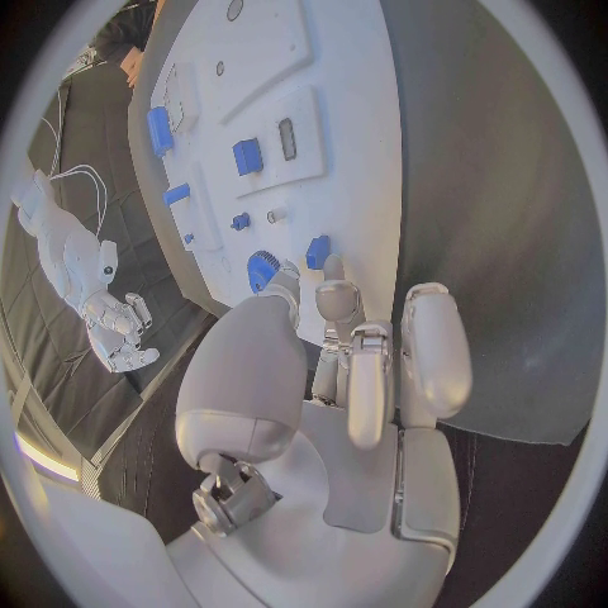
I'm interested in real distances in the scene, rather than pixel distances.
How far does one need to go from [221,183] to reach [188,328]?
1.484 metres

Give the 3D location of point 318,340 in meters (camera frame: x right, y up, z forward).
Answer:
(0.015, -0.037, 0.226)

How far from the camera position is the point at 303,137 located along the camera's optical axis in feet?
0.325

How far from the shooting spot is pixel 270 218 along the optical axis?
14.4 centimetres

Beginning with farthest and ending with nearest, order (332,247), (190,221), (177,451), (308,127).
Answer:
(177,451), (190,221), (332,247), (308,127)

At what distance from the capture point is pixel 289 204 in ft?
0.471

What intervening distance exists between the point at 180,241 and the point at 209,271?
151 mm

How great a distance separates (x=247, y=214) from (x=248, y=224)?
0.035ft

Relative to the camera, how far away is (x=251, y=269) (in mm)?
203

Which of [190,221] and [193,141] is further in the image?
[190,221]

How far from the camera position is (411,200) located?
95 mm

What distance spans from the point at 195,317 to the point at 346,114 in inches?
64.83

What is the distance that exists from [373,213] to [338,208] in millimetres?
26

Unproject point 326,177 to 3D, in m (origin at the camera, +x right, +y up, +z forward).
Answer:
(0.014, 0.075, 0.113)

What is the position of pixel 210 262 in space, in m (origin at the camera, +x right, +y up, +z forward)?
(-0.185, 0.066, 0.298)

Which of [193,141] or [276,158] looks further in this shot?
[193,141]

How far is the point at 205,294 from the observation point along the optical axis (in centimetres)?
43.0

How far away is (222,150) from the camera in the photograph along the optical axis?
0.476 ft

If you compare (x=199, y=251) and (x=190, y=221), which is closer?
(x=190, y=221)

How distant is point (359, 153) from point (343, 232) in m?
0.050

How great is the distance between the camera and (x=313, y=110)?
86 mm

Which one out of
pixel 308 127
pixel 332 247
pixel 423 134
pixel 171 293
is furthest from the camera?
pixel 171 293

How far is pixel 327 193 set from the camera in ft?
0.393
